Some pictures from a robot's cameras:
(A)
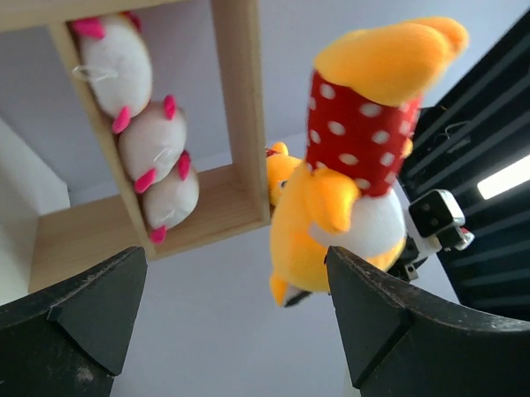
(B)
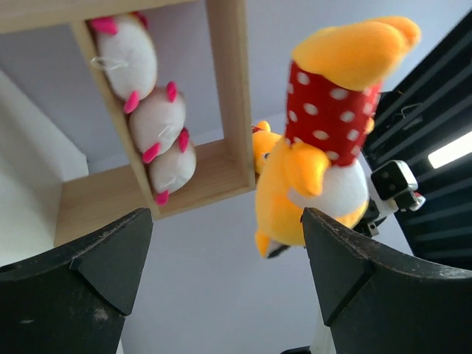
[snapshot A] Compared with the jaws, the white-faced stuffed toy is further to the left in the image.
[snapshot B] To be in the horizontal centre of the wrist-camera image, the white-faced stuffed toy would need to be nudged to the right.
